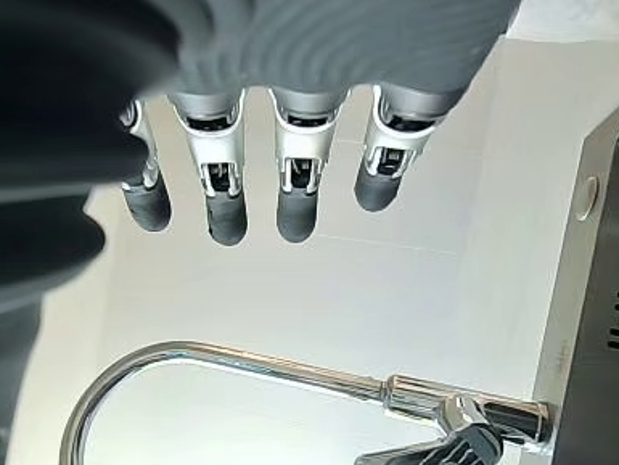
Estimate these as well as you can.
What's the camera depth reading for the spot at pixel (x=457, y=41)? Tell me briefly.
Answer: Its depth is about 0.090 m.
How far from the camera would you say the spot at pixel (x=378, y=26) is? Tell me briefly.
Answer: It's about 0.083 m away.
For this image, is the spot at pixel (x=569, y=232) less than 0.7 m away from the camera? Answer yes or no.
Answer: yes
Which is the far one, the spot at pixel (x=553, y=385) or the spot at pixel (x=414, y=144)? Tell me briefly.
Answer: The spot at pixel (x=553, y=385) is farther.
